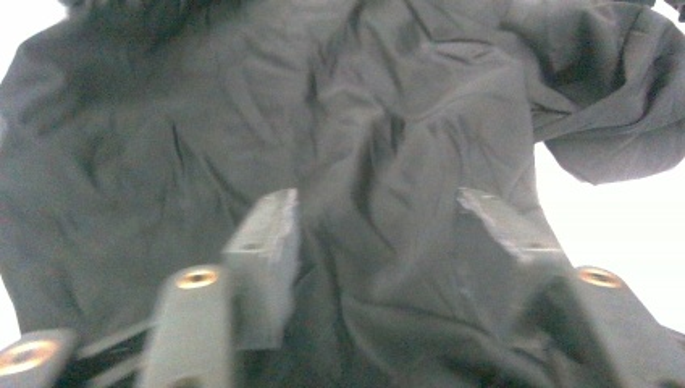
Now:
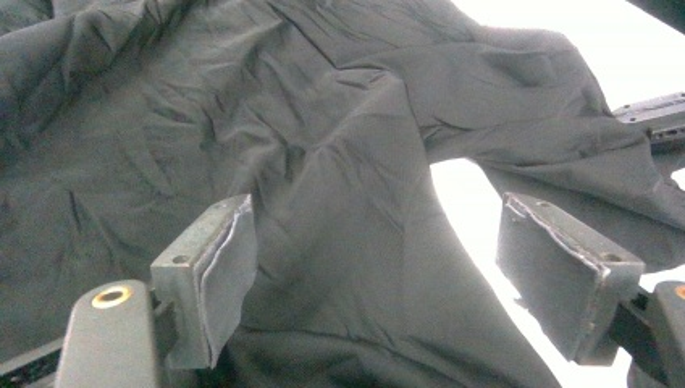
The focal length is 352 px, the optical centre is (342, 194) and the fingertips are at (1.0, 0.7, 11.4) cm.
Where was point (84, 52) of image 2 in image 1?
out of view
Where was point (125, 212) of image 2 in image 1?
[228, 155]
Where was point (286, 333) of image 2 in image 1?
[395, 308]
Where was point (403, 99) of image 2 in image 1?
[517, 81]
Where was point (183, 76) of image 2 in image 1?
[285, 21]
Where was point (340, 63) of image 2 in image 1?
[437, 35]
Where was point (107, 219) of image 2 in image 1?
[211, 159]
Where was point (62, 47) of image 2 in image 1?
out of view
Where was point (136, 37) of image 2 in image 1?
out of view
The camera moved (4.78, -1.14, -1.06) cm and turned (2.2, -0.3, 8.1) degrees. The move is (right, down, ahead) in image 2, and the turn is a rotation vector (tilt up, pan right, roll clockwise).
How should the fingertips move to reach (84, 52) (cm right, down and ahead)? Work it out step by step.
In image 1: out of view, so can't triangulate
Depth by eye: about 15.4 cm
Right of the camera = (x - centre x) * depth / focal length = (84 - 342) * 15.4 / 352 = -11.3 cm
Down from the camera = (y - centre y) * depth / focal length = (52 - 194) * 15.4 / 352 = -6.2 cm
From the fingertips = (right, down, depth) - fingertips = (-11.3, -6.2, 15.4) - (1.0, 0.7, 11.4) = (-12.3, -6.9, 4.0) cm
Between the fingers? no
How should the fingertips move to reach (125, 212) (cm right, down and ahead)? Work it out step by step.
In image 1: (228, 155)
Lens distortion: small
With the camera's turn undone = (228, 155) rotated by (-2.2, 0.3, -8.1) degrees = (227, 185)
Disparity in x = 227 - 125 = 102 px
Pixels from centre = 227 - 342 = -115 px
Depth = (focal length * move right - pixels from centre * move ahead) / disparity = (352 * 4.78 - (-115) * (-1.06)) / 102 = (1682.56 - 121.9) / 102 = 1560.66 / 102 = 15.3 cm
Right of the camera: about -9.6 cm
Down from the camera: about 0.8 cm
From the fingertips = (right, down, depth) - fingertips = (-9.6, 0.8, 15.3) - (1.0, 0.7, 11.4) = (-10.6, 0.1, 3.9) cm
Between the fingers? no
